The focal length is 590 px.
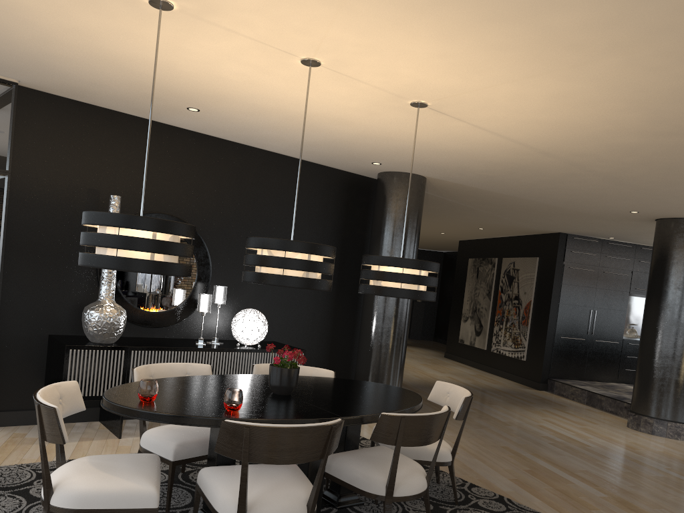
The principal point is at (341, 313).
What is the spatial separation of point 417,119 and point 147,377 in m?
2.47

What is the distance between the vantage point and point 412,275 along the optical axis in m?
3.80

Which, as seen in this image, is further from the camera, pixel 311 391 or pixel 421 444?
pixel 311 391

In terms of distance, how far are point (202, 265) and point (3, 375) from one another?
1936 millimetres

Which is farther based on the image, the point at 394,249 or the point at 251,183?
the point at 394,249

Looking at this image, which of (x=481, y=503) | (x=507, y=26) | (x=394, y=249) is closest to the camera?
(x=507, y=26)

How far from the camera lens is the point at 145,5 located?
293cm

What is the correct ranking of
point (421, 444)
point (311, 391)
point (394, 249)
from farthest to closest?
point (394, 249) > point (311, 391) > point (421, 444)

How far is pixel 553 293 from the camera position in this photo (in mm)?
10099

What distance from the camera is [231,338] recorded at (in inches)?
237

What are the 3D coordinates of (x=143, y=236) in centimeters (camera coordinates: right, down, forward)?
(-93, -36, 277)

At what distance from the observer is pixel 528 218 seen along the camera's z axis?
28.9ft

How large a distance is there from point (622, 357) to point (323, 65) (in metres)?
9.04

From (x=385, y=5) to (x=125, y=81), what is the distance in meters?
2.37

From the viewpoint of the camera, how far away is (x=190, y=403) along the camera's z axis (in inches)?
120

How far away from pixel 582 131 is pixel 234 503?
344 centimetres

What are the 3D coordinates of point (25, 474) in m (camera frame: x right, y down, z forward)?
(-2.05, 1.05, 3.82)

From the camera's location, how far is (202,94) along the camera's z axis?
4.34 metres

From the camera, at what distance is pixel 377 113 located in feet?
14.2

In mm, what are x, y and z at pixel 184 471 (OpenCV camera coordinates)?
(-1106, 1113, 4147)

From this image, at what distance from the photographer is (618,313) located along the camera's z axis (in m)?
10.5

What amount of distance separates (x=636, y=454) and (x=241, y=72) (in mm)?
5485

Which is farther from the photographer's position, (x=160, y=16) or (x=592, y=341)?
(x=592, y=341)
